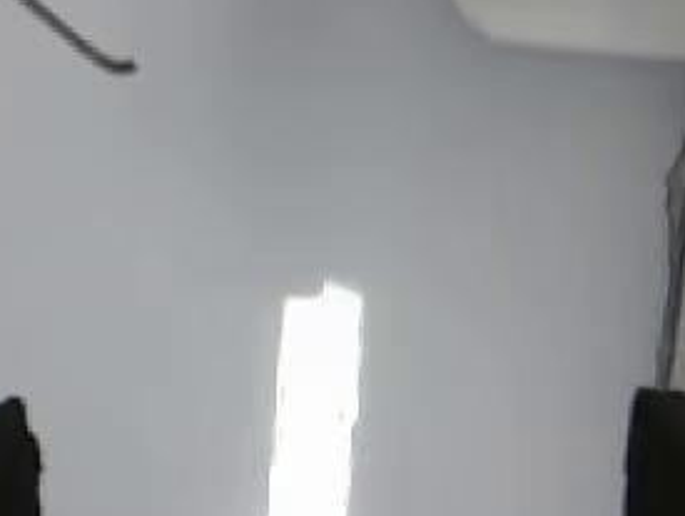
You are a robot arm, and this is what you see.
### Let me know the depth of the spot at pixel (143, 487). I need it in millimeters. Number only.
272

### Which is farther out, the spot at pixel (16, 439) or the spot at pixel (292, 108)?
spot at pixel (292, 108)

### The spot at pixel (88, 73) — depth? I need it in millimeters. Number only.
260

